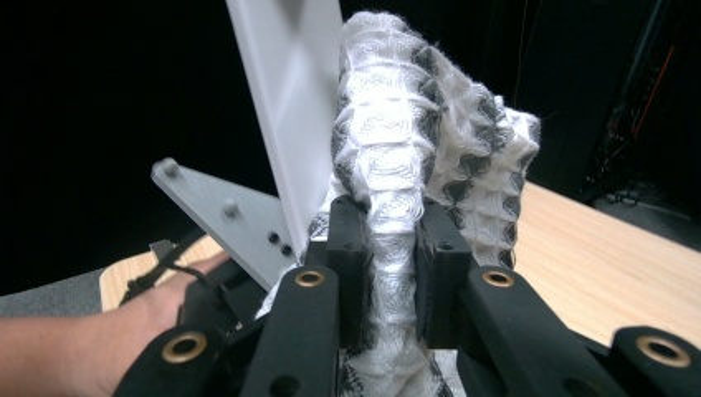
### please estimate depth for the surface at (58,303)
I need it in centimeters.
113.8 cm

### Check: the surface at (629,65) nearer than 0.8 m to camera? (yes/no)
no

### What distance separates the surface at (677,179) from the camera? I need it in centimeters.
155.5 cm

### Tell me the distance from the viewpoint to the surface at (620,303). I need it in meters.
0.354 m

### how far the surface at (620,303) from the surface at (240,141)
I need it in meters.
1.059 m

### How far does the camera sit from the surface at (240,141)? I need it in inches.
45.7 in

